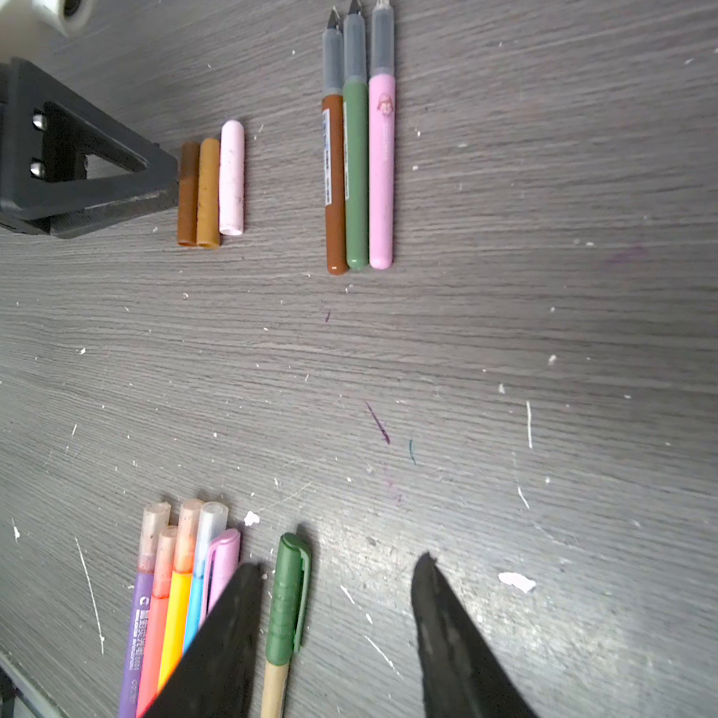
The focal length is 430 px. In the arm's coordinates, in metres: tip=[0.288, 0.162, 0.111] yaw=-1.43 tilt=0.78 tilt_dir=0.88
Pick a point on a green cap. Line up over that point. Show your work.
Green cap: at (287, 588)
Going straight down, the gripper lands at: (469, 485)
Offset right in the image ≈ -0.087 m
Offset up in the image ≈ -0.054 m
Image right, in the arm's axes = (cos(yaw), sin(yaw)) = (cos(-1.43), sin(-1.43)) = (0.140, -0.990)
Image up, in the arm's axes = (-sin(yaw), cos(yaw)) = (0.990, 0.140)
Move = offset right × image right + offset up × image up = -0.087 × (0.140, -0.990) + (-0.054) × (0.990, 0.140) = (-0.066, 0.079) m
Goal = tip + move = (0.288, 0.162) + (-0.066, 0.079) = (0.222, 0.241) m
Length of the move = √((-0.066)² + 0.079²) = 0.103 m
Already lined up (within 0.02 m)? 0.103 ≥ 0.02, so no
